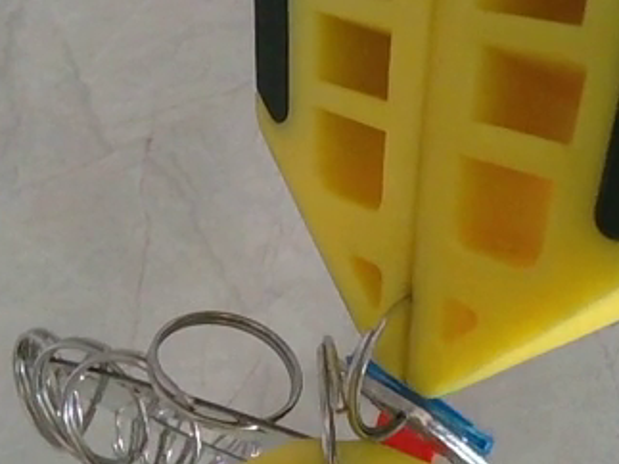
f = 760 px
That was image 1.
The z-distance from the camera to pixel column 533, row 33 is 6 cm.
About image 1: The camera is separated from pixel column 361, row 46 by 8 cm.
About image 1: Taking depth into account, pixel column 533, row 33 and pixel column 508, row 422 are 23 cm apart.
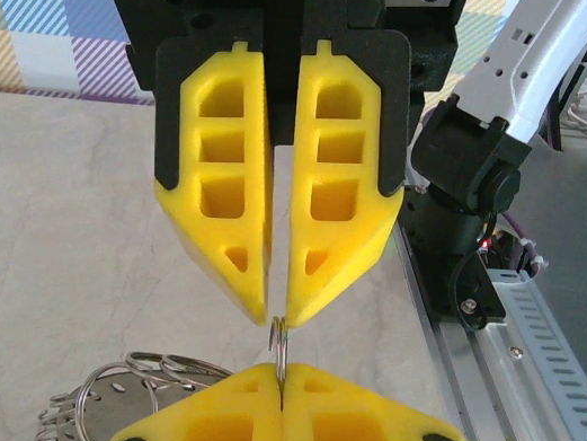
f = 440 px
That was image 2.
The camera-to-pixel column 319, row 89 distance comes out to 10 cm.
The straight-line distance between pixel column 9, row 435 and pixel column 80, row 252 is 17 cm.
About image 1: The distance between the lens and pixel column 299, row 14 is 8 cm.
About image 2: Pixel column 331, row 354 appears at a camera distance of 35 cm.
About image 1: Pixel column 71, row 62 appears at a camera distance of 34 cm.
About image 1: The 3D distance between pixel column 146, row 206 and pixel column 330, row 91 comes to 24 cm.
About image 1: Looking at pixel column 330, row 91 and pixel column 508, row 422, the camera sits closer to pixel column 330, row 91.
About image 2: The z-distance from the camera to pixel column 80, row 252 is 40 cm.
